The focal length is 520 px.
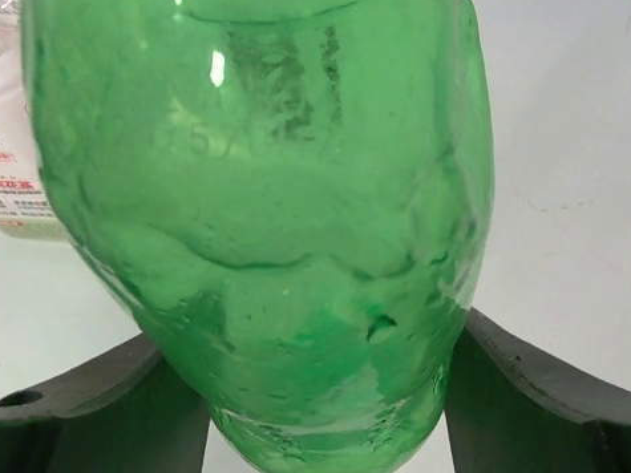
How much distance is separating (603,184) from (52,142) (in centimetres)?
45.4

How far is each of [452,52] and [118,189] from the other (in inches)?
1.84

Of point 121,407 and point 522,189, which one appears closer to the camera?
point 121,407

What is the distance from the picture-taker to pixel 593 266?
1.296 ft

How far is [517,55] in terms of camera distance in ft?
1.544

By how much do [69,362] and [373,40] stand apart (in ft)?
1.067

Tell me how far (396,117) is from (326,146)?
1.0 centimetres

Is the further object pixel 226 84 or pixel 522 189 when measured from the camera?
pixel 522 189

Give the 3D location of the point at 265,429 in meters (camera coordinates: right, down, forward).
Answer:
(-0.009, 0.036, 0.095)

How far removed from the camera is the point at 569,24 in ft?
1.621

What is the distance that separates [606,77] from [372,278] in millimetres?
504

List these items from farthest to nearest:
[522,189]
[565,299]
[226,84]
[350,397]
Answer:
[522,189]
[565,299]
[350,397]
[226,84]

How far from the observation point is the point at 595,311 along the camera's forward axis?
0.381 metres

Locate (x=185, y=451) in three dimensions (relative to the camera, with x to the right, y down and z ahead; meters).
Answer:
(-0.027, 0.045, 0.109)

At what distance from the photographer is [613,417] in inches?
2.36

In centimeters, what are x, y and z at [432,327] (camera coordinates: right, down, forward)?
(2.0, 1.5, 8.7)

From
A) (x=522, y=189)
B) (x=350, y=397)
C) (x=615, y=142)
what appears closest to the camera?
(x=350, y=397)

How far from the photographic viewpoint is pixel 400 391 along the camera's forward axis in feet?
0.304

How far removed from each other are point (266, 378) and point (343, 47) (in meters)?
0.049

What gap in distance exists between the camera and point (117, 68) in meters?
0.062

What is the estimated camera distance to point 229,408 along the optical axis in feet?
0.297

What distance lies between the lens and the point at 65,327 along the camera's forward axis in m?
0.334
